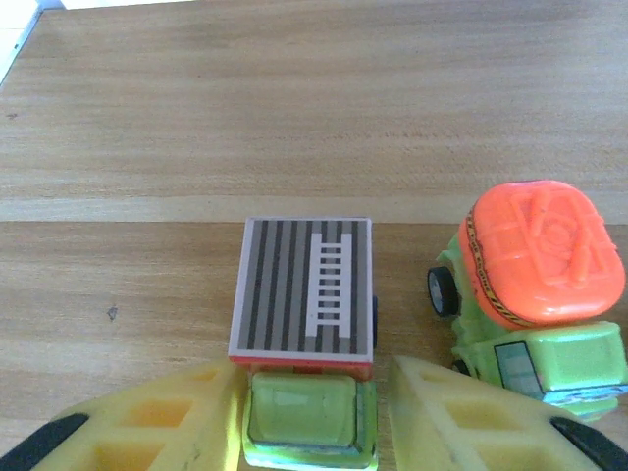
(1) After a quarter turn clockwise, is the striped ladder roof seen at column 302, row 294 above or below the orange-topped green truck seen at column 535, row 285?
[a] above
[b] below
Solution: a
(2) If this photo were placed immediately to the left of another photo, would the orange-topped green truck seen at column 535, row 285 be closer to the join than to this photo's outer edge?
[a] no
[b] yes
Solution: b
